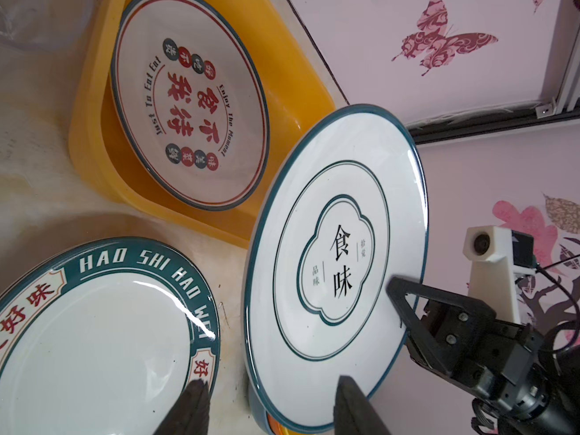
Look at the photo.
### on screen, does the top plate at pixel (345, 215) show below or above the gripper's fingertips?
above

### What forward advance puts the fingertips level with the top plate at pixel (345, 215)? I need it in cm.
12.6 centimetres

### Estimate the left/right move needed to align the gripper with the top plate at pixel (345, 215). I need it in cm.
right by 5.6 centimetres

